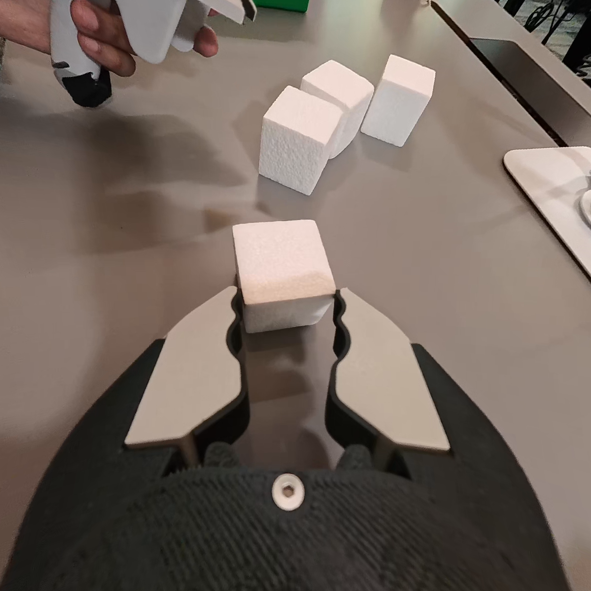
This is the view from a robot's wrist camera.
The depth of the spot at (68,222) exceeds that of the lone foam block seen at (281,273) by 4.6 cm.
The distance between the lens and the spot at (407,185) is 26.6 cm.
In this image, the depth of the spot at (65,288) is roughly 16.5 cm.
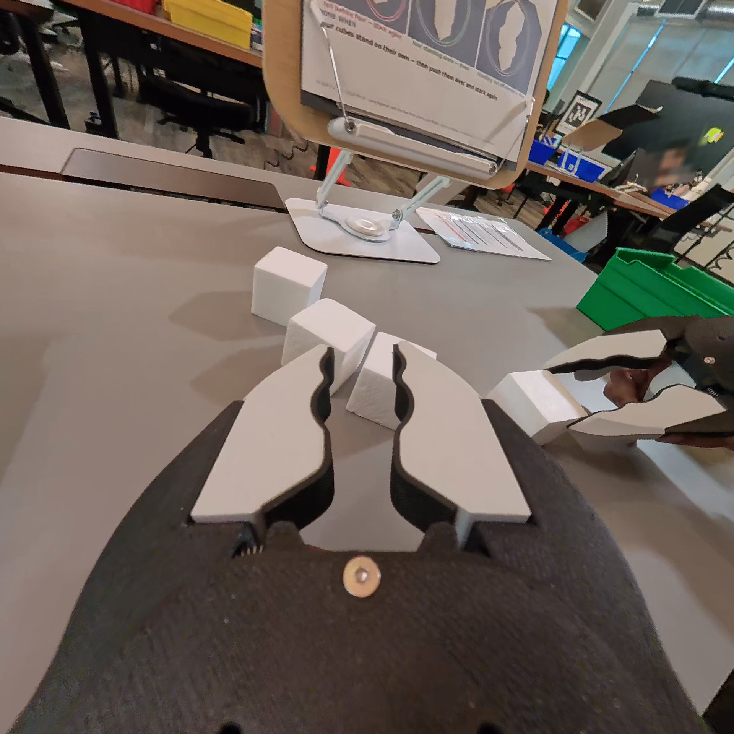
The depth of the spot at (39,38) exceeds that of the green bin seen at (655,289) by 74.6 cm.
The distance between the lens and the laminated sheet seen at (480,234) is 66.6 cm.
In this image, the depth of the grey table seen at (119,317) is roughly 23.7 cm.
